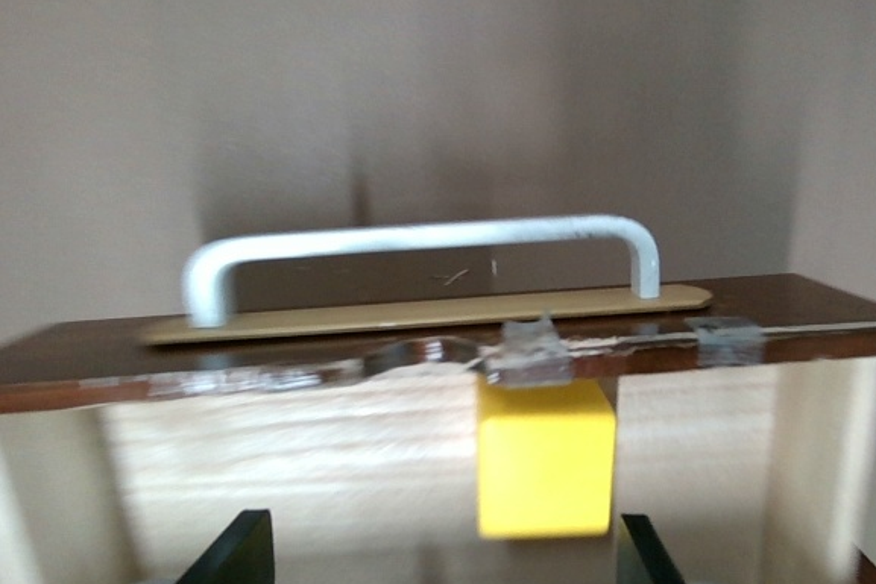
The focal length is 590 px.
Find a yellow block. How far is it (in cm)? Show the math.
Pixel: (544, 437)
Edges: (478, 459), (612, 459)
Span in the image = 612 - 478 = 134 px
True span ≈ 5.2 cm
Depth = focal length × true span / span in the image = 590 × 5.2 / 134 = 22.9 cm
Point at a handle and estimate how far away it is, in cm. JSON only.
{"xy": [210, 263], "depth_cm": 20.9}
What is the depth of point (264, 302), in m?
0.372
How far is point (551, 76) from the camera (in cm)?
33.8
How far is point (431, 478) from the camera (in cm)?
28.7
